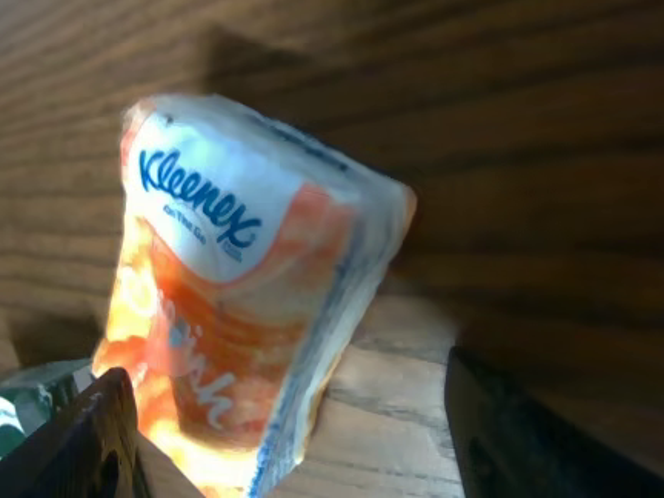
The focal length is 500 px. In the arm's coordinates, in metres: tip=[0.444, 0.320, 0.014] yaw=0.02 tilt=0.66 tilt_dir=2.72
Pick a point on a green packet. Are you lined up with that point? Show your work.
Green packet: pixel (8, 405)
Spot straight below the gripper: (274, 402)
Error right in the picture ≈ -0.105 m
Error up in the picture ≈ -0.036 m
Picture right, in the arm's axes = (cos(yaw), sin(yaw)) = (cos(0.02), sin(0.02)) = (1.000, 0.020)
Picture up, in the arm's axes = (-sin(yaw), cos(yaw)) = (-0.020, 1.000)
Move = error right · picture right + error up · picture up = -0.105 · (1.000, 0.020) + (-0.036) · (-0.020, 1.000) = (-0.104, -0.038) m
New position = tip + move = (0.444, 0.320) + (-0.104, -0.038) = (0.340, 0.282) m
Distance to move = √((-0.104)² + (-0.038)²) = 0.111 m
Lined up (within 0.02 m)? 0.111 ≥ 0.02, so no
